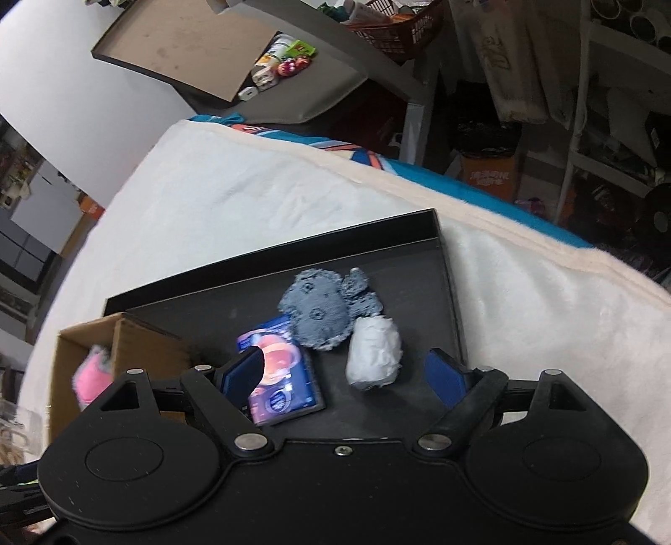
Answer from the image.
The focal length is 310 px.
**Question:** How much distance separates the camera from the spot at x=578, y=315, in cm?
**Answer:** Approx. 15.5 cm.

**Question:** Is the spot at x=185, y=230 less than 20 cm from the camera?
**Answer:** No.

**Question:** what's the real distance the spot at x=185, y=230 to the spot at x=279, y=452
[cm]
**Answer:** Approx. 38.8 cm.

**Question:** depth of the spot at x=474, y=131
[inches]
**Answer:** Approx. 19.7 in.

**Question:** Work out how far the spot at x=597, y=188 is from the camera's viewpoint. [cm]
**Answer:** Approx. 49.8 cm.

